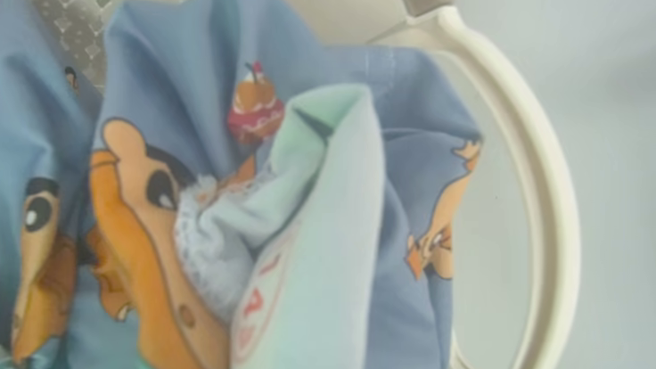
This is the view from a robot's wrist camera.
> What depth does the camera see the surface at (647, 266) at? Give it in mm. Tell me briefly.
In camera coordinates, the surface at (647, 266) has a depth of 474 millimeters.
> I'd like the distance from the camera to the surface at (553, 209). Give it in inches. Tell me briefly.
From the lens, the surface at (553, 209) is about 5.6 inches away.
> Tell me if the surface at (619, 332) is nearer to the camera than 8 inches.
Nope
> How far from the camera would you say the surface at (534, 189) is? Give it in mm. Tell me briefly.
Looking through the camera, the surface at (534, 189) is about 145 millimeters away.
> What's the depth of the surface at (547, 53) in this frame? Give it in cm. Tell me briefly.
From the viewpoint of this photo, the surface at (547, 53) is 42.9 centimeters away.
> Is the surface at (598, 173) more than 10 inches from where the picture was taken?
Yep
